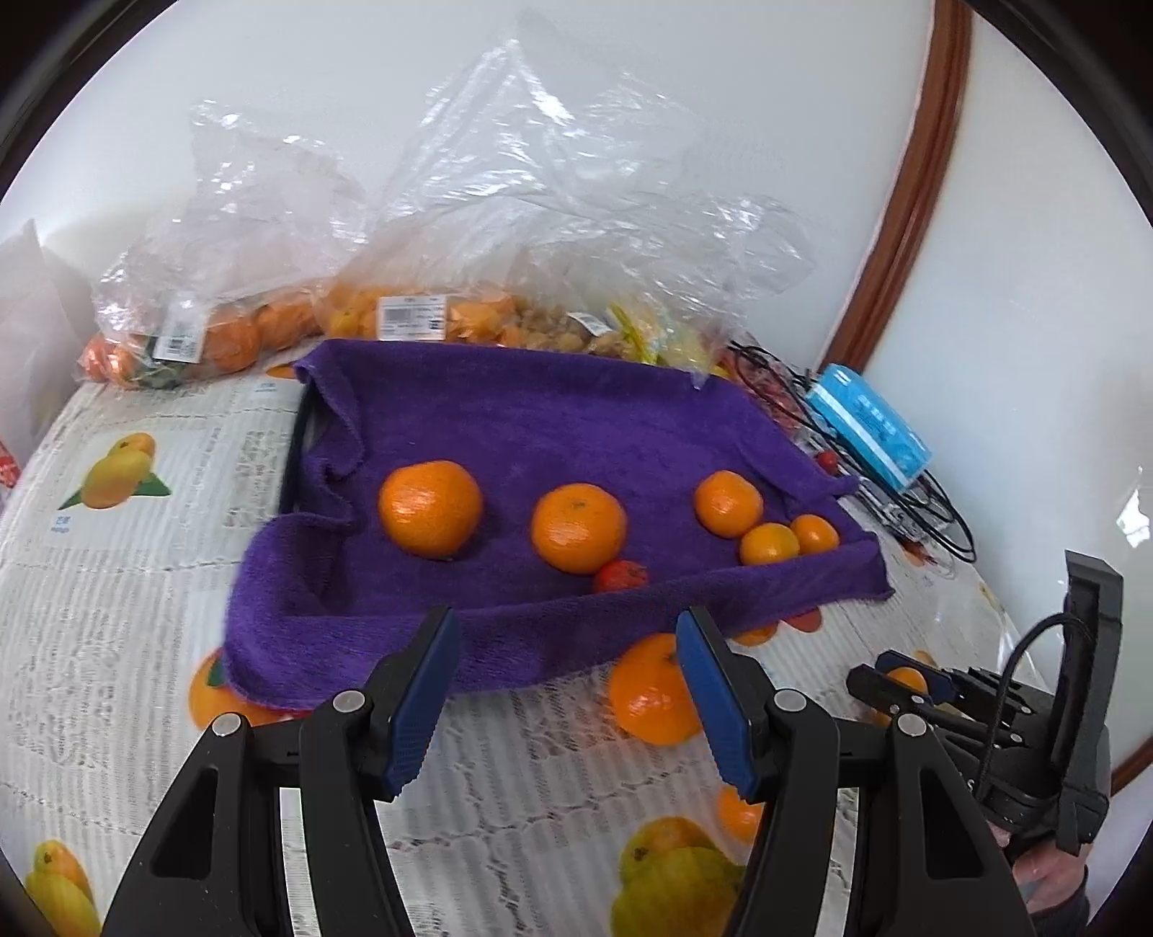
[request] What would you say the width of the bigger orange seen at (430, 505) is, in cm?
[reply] about 4.2 cm
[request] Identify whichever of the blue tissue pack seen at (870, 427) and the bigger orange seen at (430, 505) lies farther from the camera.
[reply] the blue tissue pack
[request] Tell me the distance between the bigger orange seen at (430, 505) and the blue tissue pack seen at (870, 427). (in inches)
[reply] about 17.5 in
